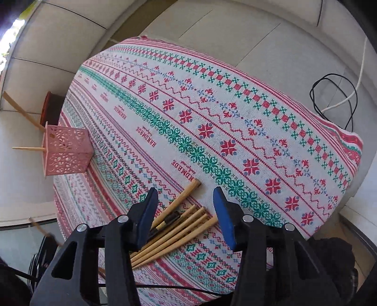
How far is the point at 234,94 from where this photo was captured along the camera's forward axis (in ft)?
0.42

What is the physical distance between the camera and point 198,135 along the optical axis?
0.15 metres

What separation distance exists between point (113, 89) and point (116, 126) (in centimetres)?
7.5

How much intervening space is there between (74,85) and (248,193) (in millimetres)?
501

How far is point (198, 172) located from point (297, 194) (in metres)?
0.10

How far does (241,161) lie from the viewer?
0.422 ft

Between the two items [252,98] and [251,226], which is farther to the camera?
[252,98]

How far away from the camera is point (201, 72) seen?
14.5 cm

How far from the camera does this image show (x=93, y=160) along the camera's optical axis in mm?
242

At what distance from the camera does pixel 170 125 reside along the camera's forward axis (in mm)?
163

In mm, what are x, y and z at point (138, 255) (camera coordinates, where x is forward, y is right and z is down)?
(187, -78, 162)

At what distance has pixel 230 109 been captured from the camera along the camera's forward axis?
0.13 metres

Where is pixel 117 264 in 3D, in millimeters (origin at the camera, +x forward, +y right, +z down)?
(44, -29, 47)

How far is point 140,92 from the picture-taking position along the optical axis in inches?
7.31

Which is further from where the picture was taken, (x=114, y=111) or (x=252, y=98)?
(x=114, y=111)

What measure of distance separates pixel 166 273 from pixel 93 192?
20.8 centimetres

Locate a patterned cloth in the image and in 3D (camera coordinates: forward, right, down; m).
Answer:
(212, 117), at (0.141, 0.027, -0.038)

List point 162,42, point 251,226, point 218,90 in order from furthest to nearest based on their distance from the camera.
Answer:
point 162,42, point 218,90, point 251,226
